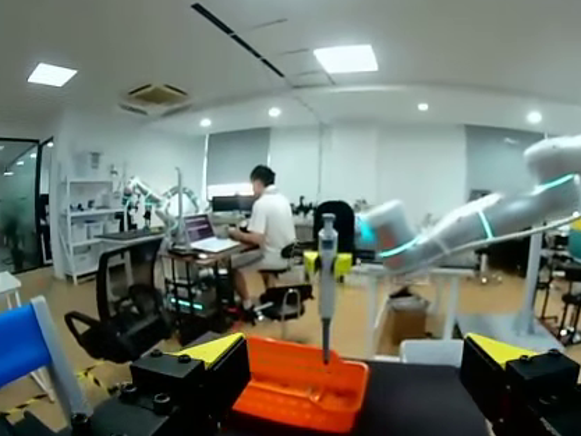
From the viewpoint of this photo, the spot at pixel (x=336, y=322) is 101.9 inches away.
The depth at the spot at pixel (x=559, y=290) is 101.7 inches.
The pipette at pixel (x=326, y=287) appears at a camera distance of 15.6 inches.
The depth of the spot at pixel (x=250, y=393) is 16.6 inches.
Seen from the camera, the spot at pixel (x=277, y=49) lies at a depth of 106.5 inches.
